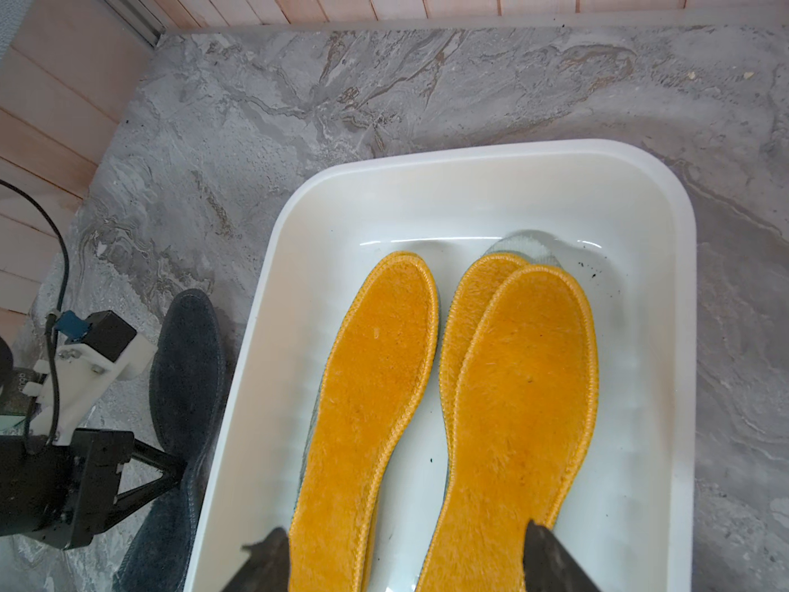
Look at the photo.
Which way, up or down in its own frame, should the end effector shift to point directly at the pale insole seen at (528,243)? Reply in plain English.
In the end effector's frame, pointing straight at the pale insole seen at (528,243) requires the gripper to move up.
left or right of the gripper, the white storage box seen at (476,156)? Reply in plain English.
Compared with the jaws, the white storage box seen at (476,156) is off to the right.
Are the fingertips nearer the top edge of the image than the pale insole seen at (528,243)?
No.
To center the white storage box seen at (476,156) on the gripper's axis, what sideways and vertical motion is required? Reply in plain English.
To center the white storage box seen at (476,156) on the tool axis, the gripper moves 1.5 in to the right and 3.0 in up.
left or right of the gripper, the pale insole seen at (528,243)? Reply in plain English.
Compared with the jaws, the pale insole seen at (528,243) is off to the right.
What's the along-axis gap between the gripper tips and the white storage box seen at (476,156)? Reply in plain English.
To be level with the white storage box seen at (476,156), the gripper must still advance 7.3 in.
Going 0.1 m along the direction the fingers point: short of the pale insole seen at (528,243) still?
Yes
